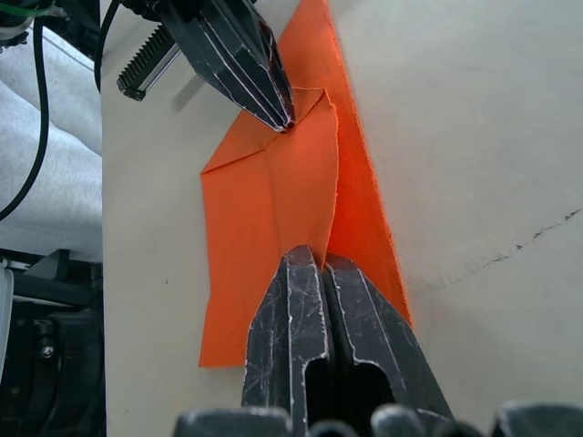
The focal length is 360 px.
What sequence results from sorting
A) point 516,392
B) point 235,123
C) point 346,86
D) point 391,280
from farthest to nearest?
1. point 235,123
2. point 346,86
3. point 391,280
4. point 516,392

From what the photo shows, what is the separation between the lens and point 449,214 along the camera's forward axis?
9.2cm

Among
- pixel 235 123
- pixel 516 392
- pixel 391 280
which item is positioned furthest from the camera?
pixel 235 123

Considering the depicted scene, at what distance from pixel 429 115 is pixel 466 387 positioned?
71 millimetres

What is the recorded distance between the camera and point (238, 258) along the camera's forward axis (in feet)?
0.421

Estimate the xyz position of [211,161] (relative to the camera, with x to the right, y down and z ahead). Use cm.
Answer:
(-3.5, -2.4, 15.8)

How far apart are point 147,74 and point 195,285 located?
0.105 meters

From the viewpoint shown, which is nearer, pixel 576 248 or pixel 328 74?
pixel 576 248

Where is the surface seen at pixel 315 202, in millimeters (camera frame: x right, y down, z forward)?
(8, -4, 112)

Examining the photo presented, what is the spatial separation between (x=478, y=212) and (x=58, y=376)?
0.851 ft

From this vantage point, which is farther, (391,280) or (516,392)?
(391,280)

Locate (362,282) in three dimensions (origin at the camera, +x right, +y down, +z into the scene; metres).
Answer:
(0.016, 0.015, 0.081)

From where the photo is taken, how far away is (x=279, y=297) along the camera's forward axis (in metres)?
0.072

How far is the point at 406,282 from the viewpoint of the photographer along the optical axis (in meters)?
0.093

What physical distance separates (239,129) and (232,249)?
5.4 centimetres

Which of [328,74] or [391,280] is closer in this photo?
[391,280]

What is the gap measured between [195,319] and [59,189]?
43.9 centimetres

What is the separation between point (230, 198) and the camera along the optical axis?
0.140 metres

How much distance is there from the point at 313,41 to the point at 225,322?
112 mm

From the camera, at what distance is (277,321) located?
66 mm

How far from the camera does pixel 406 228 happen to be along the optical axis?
9.7 cm

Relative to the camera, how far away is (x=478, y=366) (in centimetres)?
7.9

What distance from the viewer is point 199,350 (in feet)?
0.436
